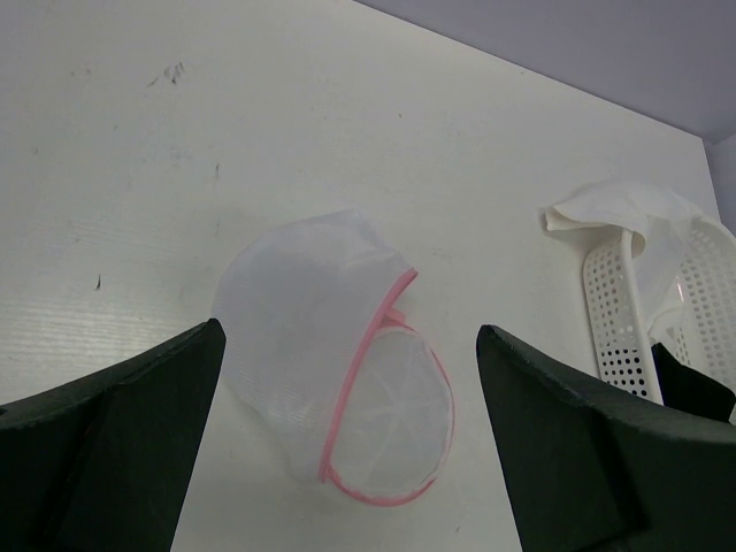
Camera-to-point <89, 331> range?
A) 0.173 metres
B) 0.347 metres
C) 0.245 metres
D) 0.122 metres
B
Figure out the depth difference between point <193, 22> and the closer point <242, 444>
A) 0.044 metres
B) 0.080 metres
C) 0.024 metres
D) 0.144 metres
B
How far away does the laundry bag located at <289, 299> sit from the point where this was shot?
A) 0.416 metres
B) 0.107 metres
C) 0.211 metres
A
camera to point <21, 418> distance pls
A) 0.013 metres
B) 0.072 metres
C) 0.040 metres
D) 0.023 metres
B
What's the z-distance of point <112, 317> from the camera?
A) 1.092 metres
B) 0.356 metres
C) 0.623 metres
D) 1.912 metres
B
